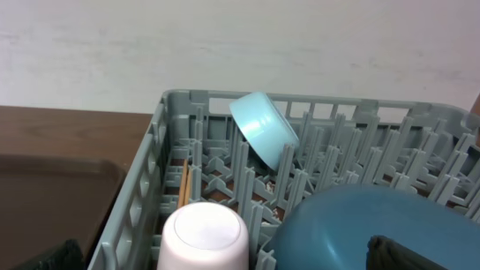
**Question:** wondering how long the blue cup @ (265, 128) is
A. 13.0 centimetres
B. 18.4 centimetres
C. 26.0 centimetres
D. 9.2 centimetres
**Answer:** D

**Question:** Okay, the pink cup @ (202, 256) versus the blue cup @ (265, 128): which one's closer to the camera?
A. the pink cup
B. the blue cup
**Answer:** A

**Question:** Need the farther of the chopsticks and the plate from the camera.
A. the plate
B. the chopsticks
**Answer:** B

